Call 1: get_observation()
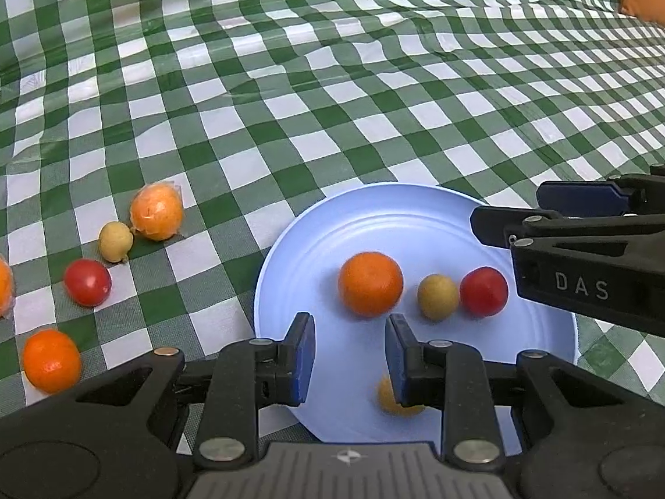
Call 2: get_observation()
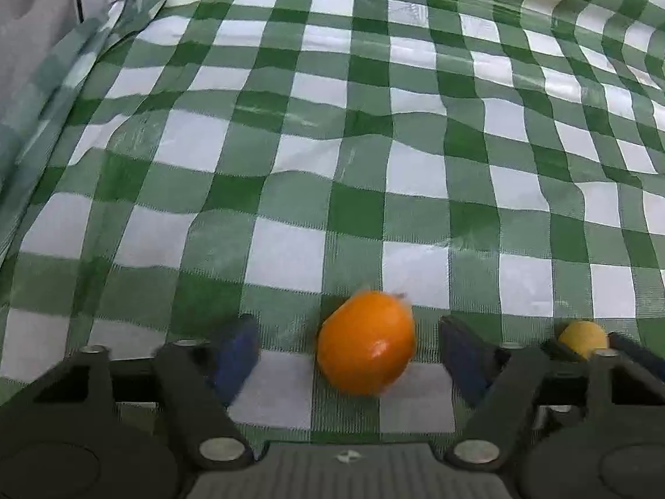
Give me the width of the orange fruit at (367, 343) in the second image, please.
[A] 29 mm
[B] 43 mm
[B]

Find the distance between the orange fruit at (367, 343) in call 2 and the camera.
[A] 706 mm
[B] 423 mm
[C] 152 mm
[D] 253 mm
[C]

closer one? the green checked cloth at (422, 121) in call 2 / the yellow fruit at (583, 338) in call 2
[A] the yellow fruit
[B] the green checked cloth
[A]

